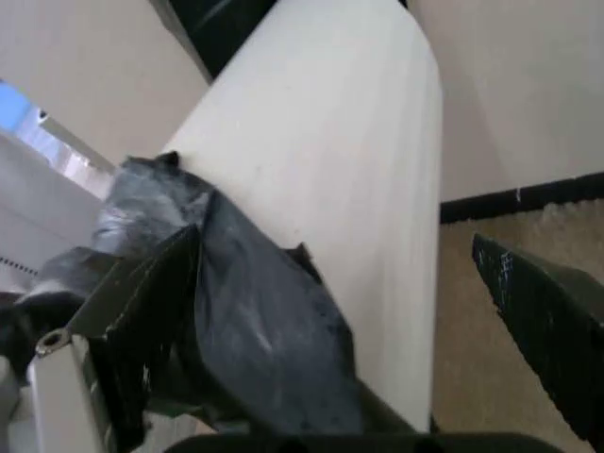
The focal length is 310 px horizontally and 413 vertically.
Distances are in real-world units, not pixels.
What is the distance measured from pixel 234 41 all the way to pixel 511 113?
1.268ft

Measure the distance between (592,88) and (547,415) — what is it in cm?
35.8

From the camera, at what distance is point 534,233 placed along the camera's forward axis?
54.9 centimetres

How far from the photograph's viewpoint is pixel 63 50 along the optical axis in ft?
1.48

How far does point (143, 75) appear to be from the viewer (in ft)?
1.49

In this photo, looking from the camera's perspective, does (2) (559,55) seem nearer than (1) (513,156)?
Yes

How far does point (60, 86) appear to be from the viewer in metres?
0.51

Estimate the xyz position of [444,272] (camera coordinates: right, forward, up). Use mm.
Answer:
(298, 618, -69)

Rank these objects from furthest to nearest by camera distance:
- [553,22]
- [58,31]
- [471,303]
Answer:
1. [471,303]
2. [58,31]
3. [553,22]

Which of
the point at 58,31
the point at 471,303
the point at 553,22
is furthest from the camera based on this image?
the point at 471,303

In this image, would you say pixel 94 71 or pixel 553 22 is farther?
pixel 94 71

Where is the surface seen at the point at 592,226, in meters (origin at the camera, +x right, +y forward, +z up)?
(0.496, 0.506, 0.000)

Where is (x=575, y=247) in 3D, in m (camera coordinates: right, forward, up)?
(0.472, 0.510, -0.026)

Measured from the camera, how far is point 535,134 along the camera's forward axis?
0.45m

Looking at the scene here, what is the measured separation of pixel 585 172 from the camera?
19.20 inches

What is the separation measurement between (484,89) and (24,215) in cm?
126.3

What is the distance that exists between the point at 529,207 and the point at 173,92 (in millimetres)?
639

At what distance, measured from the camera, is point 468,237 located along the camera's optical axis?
612 mm

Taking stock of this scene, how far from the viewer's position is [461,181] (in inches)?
21.85

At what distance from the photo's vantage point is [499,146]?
0.48 meters

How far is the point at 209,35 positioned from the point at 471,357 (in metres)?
0.57

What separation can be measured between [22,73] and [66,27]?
169mm

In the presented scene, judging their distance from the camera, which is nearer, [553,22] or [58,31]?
[553,22]
